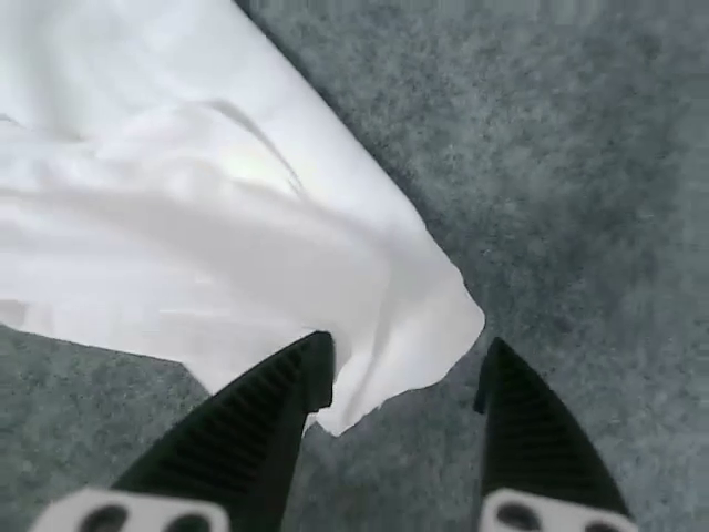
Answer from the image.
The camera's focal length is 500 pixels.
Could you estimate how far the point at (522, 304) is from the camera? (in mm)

In this image, the depth of the point at (522, 304) is roughly 227 mm.

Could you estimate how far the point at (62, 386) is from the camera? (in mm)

In this image, the depth of the point at (62, 386) is roughly 211 mm.

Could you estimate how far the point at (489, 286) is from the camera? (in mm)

In this image, the depth of the point at (489, 286) is roughly 223 mm.

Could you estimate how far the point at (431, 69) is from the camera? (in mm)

In this image, the depth of the point at (431, 69) is roughly 193 mm.

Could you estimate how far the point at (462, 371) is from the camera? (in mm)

In this image, the depth of the point at (462, 371) is roughly 233 mm.

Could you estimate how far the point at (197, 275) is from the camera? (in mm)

In this image, the depth of the point at (197, 275) is roughly 201 mm.

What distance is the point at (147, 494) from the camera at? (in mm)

The point at (147, 494) sits 77 mm from the camera.

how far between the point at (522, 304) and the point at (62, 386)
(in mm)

The Euclidean distance from the point at (522, 304) to the point at (62, 386) measures 202 mm.

